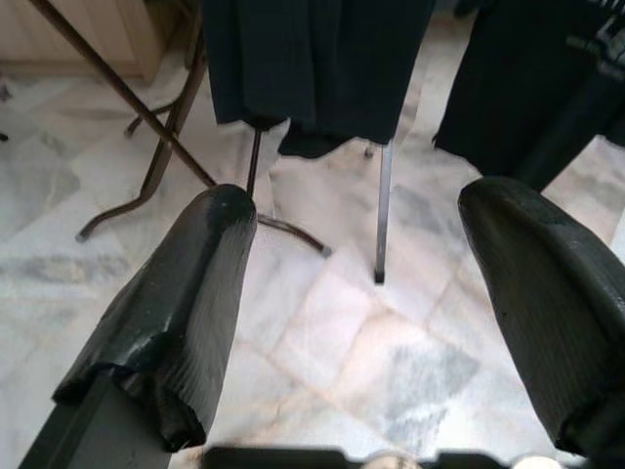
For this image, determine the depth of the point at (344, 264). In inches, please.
37.9 inches

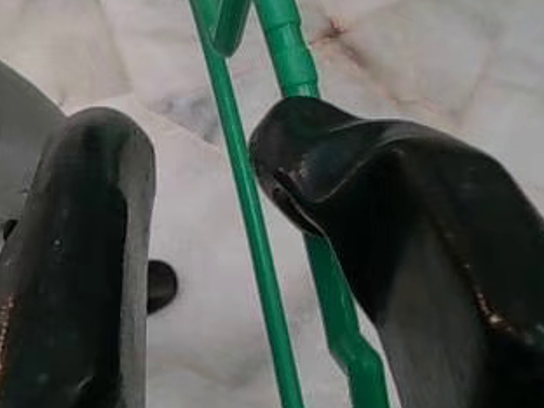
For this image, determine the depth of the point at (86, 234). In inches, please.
2.5 inches

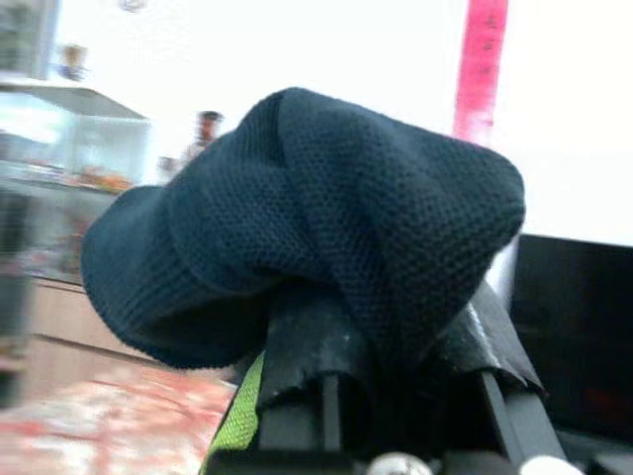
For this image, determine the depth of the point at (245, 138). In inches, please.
2.5 inches

